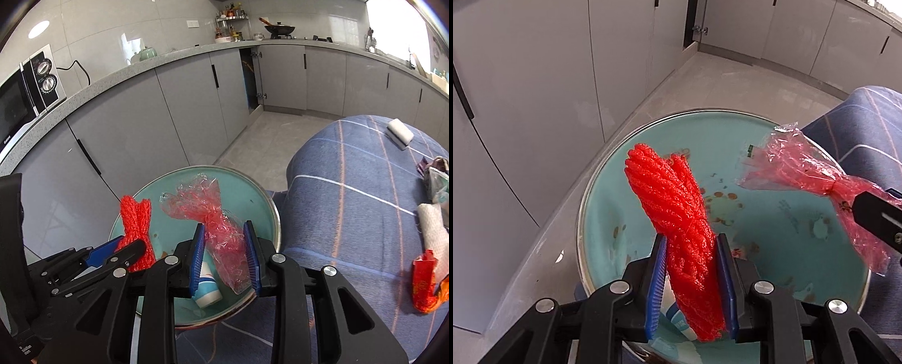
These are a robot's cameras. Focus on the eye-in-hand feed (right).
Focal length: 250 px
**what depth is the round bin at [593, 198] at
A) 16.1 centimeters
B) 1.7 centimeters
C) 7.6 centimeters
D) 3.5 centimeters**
A) 16.1 centimeters

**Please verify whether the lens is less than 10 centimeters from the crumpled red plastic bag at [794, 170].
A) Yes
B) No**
B) No

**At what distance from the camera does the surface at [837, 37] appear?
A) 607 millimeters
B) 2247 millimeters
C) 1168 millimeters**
C) 1168 millimeters

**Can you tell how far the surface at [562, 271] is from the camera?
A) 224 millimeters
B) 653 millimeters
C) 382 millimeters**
B) 653 millimeters

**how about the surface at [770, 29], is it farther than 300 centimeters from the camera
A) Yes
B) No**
B) No

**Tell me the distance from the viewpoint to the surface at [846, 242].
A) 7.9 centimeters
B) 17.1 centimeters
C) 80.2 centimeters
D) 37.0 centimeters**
B) 17.1 centimeters

